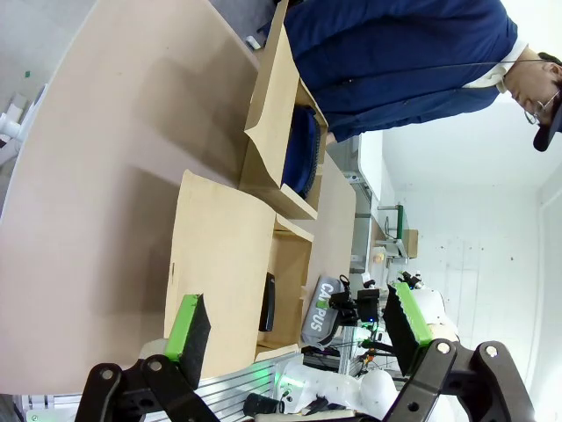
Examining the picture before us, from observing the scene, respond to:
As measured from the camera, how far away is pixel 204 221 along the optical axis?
14.45 inches

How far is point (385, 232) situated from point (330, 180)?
62.87 inches

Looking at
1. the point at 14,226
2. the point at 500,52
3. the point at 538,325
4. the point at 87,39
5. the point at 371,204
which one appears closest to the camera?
the point at 14,226

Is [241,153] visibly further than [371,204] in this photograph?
No

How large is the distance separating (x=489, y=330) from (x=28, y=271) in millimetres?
3759

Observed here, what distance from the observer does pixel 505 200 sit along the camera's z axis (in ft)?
10.170

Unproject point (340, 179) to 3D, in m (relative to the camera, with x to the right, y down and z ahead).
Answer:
(0.210, -0.127, 1.110)

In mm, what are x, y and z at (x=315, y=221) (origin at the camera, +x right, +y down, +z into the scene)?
(99, 18, 905)

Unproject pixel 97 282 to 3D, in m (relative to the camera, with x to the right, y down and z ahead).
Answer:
(-0.211, 0.077, 0.318)

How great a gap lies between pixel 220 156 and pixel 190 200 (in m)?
0.187

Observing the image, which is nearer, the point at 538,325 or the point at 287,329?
the point at 287,329

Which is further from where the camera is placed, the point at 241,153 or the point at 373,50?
the point at 373,50

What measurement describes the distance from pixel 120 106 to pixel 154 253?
193 millimetres

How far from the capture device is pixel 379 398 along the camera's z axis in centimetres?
84.2

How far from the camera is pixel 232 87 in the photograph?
1.751 feet

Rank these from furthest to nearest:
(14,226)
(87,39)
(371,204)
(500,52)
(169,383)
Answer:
1. (371,204)
2. (500,52)
3. (87,39)
4. (14,226)
5. (169,383)

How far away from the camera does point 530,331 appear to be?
254.9cm

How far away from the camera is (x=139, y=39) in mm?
345

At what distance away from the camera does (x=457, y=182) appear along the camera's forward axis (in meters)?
3.307

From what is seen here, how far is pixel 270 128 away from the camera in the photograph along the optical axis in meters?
0.440

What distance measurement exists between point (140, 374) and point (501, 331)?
3777 millimetres

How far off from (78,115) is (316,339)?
2.540 ft

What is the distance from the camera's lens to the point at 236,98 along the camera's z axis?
1.798ft
